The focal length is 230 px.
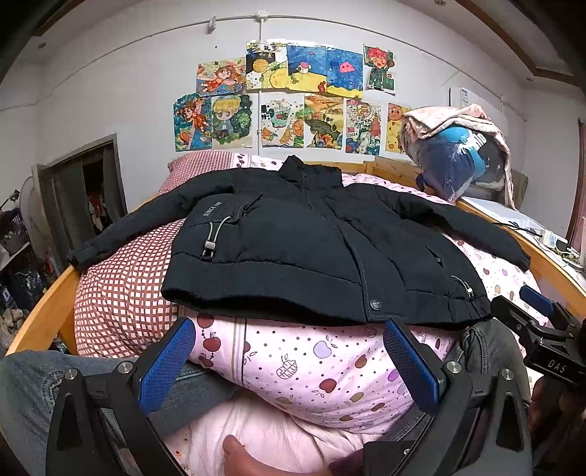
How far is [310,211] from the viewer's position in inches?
11.95

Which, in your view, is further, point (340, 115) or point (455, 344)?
point (340, 115)

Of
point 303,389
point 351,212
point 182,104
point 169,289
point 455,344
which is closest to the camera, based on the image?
point 169,289

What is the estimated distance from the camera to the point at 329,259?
233 millimetres

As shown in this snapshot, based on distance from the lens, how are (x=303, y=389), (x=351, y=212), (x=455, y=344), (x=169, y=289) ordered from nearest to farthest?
(x=169, y=289), (x=303, y=389), (x=455, y=344), (x=351, y=212)

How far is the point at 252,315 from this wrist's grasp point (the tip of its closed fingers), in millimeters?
88

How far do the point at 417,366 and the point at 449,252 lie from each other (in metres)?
0.402

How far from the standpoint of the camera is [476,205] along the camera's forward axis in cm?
61.2

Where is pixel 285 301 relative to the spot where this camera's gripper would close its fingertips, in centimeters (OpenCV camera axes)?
(-0.3, 0.6, 6.5)

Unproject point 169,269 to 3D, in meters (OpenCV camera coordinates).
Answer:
(-0.116, 0.014, 0.197)

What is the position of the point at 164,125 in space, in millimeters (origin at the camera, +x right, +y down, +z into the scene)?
(-776, -800, 1077)

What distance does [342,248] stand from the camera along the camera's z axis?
0.255 m

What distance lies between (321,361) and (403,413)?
20.0 cm

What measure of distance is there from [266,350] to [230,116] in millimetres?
1335

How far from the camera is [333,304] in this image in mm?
209

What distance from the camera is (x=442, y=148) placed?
2.056ft

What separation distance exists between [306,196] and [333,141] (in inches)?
33.96

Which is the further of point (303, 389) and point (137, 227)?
point (137, 227)

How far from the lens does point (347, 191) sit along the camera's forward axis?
0.698 m

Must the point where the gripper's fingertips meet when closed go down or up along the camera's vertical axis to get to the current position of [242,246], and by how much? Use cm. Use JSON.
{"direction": "up", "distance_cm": 4.3}

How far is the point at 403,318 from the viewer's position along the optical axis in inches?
8.73

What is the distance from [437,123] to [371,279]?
814 millimetres

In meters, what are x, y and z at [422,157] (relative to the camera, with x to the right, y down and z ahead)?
(0.537, -0.392, 0.736)

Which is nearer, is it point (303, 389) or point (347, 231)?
point (303, 389)

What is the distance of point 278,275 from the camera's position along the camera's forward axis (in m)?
0.207

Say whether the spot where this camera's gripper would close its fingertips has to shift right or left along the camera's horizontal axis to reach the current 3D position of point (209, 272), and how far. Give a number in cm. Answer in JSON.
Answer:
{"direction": "left", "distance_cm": 7.3}

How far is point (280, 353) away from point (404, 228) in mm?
403
